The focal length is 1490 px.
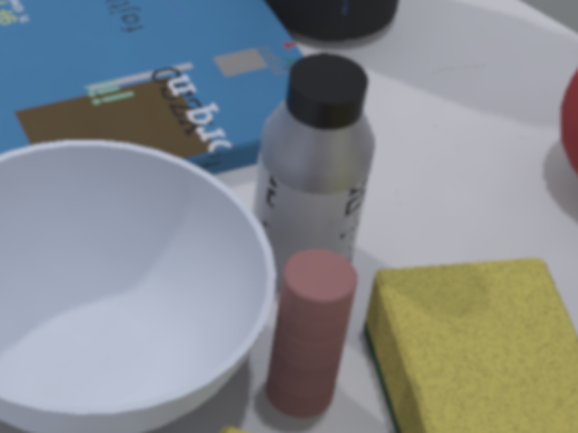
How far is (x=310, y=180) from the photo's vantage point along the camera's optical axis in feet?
1.88

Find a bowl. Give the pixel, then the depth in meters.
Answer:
(87,287), 0.602 meters

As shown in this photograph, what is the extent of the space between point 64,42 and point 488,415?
0.28 m

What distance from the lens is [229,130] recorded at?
667 mm

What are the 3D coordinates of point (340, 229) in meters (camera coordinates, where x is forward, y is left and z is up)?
(0.597, -0.020, -0.005)

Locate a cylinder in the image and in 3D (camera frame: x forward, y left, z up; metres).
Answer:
[310, 332], at (0.538, -0.008, -0.042)

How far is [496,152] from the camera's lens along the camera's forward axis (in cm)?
69.6

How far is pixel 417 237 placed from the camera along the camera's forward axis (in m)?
0.65

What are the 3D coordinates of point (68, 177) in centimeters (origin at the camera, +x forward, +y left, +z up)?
(59.8, 8.9, 1.6)

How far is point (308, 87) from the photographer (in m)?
0.56

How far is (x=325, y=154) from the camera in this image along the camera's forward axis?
570 mm

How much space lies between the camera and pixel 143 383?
0.57 m

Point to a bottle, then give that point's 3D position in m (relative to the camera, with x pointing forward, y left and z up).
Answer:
[316, 160], at (0.570, -0.010, 0.021)

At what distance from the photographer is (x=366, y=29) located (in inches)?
28.93
